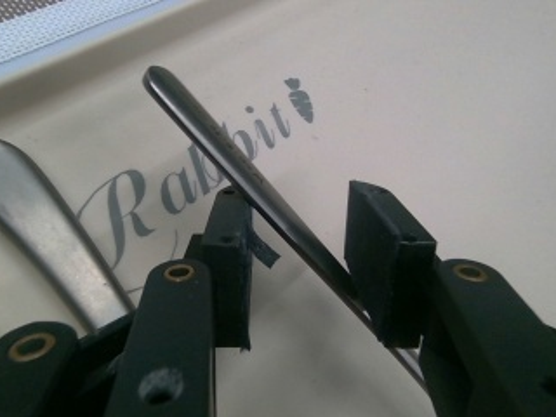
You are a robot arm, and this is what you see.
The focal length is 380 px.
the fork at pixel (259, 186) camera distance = 0.083 meters
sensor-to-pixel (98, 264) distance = 0.096 meters
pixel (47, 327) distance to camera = 0.058 meters
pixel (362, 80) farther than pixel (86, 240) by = 0.061 meters
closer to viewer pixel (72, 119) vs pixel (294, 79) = pixel (72, 119)
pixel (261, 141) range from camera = 0.132 meters
